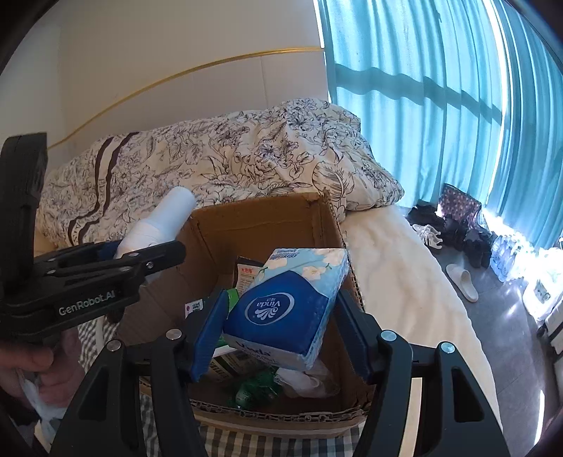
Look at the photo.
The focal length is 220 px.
At what distance from the camera does the surface at (x=120, y=211) appear in inches? Answer in JSON. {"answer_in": 23.2}
Who's farther from the camera here, the surface at (x=354, y=65) or the cardboard box at (x=267, y=218)? Answer in JSON. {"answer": "surface at (x=354, y=65)"}
Tell me the distance from the viewpoint to the surface at (x=179, y=280). (Unit: inches) Answer in JSON. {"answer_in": 11.2}
What is the depth value of the surface at (x=173, y=67) in inches? Answer in JSON. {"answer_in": 33.1}
At what distance from the camera does the surface at (x=382, y=259) appear in inches? Answer in JSON. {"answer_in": 14.9}
Distance, the surface at (x=179, y=280) to the cardboard box at (x=267, y=218) in inches? Answer in JSON. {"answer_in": 6.3}
Camera distance of the surface at (x=202, y=208) in inches? Answer in JSON. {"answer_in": 12.6}
